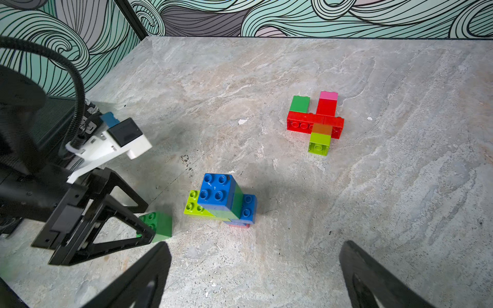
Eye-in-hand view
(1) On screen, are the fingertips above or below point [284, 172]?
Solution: below
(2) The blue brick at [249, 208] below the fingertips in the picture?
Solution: no
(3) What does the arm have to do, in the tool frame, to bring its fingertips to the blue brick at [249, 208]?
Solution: left: 0.4 cm; down: 7.3 cm; forward: 10.9 cm
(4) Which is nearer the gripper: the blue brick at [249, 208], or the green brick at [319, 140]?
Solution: the blue brick
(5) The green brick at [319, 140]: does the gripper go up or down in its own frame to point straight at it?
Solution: down
